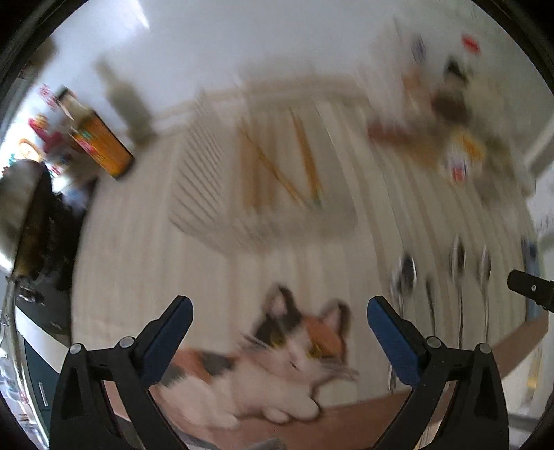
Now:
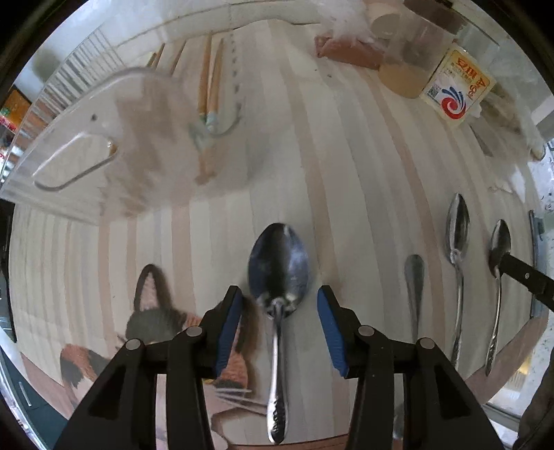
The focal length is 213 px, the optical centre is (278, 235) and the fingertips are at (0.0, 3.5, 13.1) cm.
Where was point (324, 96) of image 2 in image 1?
[378, 178]
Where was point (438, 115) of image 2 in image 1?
[448, 182]
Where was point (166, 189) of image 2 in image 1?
[289, 236]
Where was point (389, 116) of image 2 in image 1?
[415, 187]
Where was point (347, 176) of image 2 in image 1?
[393, 232]
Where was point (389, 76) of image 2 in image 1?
[416, 156]
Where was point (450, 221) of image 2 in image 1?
[452, 256]
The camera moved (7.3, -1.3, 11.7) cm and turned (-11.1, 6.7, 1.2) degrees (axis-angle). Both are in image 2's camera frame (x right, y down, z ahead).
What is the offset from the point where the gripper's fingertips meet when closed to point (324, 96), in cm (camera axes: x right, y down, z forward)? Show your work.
Same point in image 1: (378, 178)
Lens distortion: too large to triangulate
Estimated depth ≈ 17.0 cm
Right of the camera ≈ 4.4 cm
Down from the camera ≈ -13.4 cm
From the fingertips = (right, down, depth) - fingertips = (4.4, -13.4, 17.0) - (0.0, 3.5, 13.1) = (4.4, -16.9, 3.9) cm
Would closing now pinch that exact spot? no
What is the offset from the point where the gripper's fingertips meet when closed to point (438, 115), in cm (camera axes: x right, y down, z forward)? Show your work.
Same point in image 1: (448, 182)
Lens distortion: too large to triangulate
Estimated depth ≈ 15.7 cm
Right of the camera ≈ 17.8 cm
Down from the camera ≈ -13.3 cm
From the fingertips = (right, down, depth) - fingertips = (17.8, -13.3, 15.7) - (0.0, 3.5, 13.1) = (17.8, -16.8, 2.6) cm
Would closing now pinch that exact spot? no
